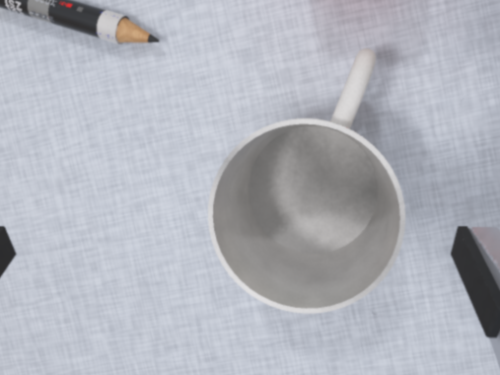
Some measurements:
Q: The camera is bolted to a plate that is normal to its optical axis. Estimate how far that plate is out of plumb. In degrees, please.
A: 76
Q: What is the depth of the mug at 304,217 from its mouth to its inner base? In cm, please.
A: 7.2
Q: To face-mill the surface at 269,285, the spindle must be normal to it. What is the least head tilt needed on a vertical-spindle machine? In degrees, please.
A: 89
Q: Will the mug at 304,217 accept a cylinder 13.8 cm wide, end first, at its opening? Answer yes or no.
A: No
